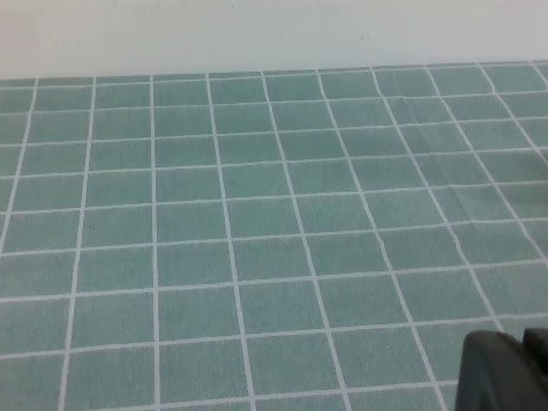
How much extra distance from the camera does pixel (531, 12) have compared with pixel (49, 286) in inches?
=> 9.0
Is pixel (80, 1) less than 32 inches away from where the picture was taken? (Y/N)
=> Y.
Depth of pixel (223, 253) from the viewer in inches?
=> 17.7
